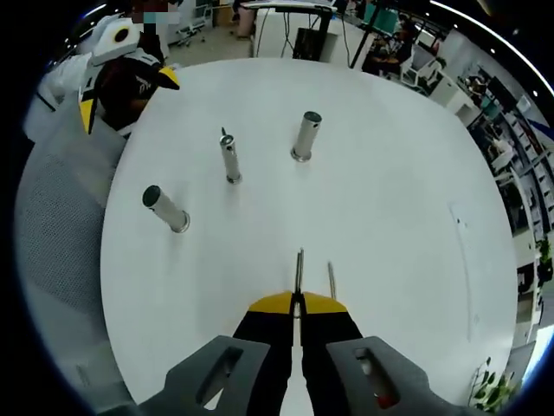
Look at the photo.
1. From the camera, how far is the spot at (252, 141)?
About 9.0 in from the camera.
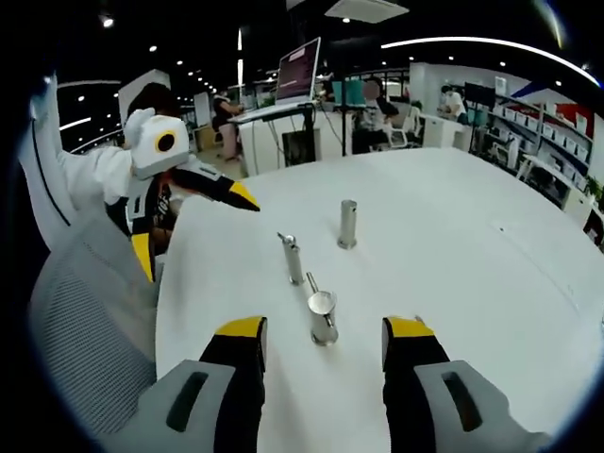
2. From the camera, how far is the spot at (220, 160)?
About 133.9 in from the camera.
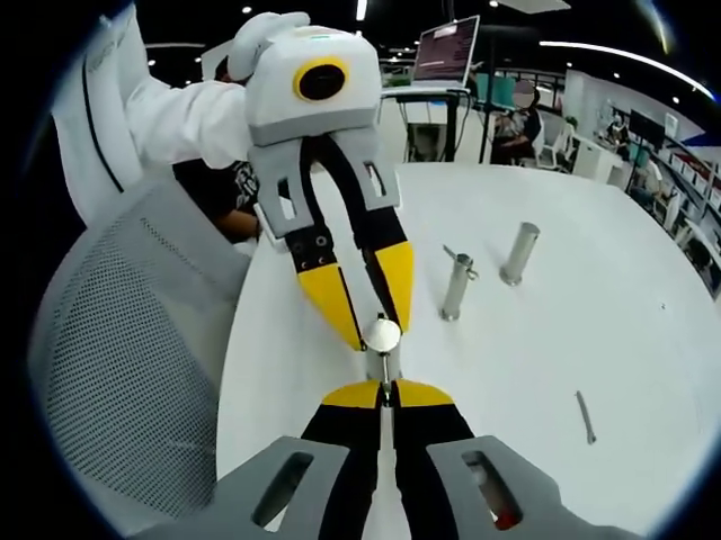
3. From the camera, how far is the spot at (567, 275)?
About 8.9 in from the camera.
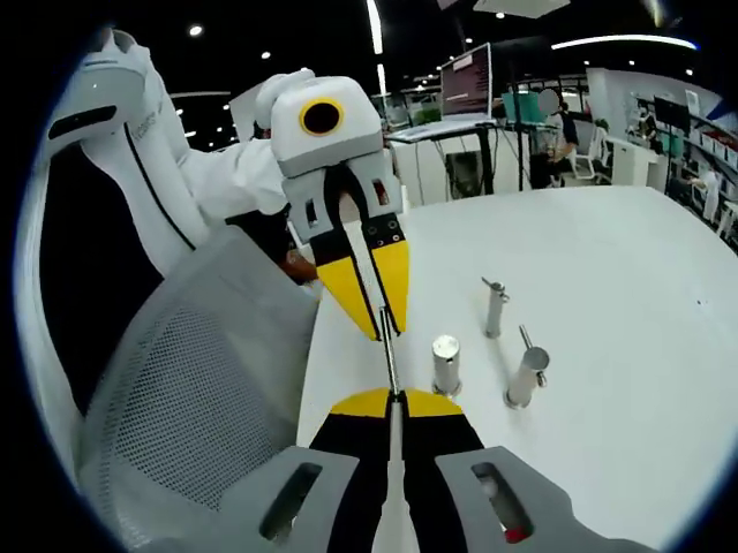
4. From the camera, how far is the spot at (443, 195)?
About 79.1 in from the camera.
